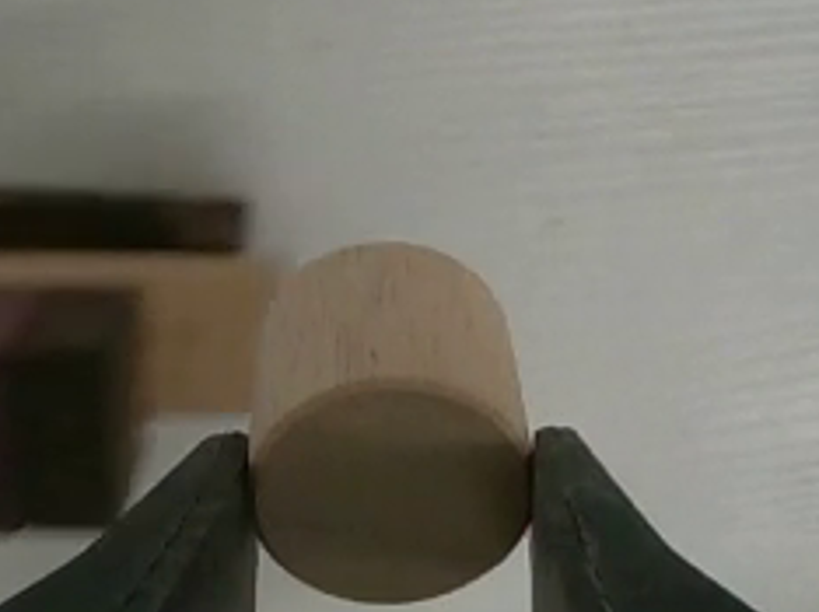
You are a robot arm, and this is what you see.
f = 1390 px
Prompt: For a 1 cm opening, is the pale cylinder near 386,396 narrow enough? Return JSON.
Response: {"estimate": false}

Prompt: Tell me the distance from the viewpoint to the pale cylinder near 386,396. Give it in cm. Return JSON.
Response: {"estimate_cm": 14.0}

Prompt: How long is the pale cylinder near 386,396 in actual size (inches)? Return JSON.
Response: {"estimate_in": 1.6}

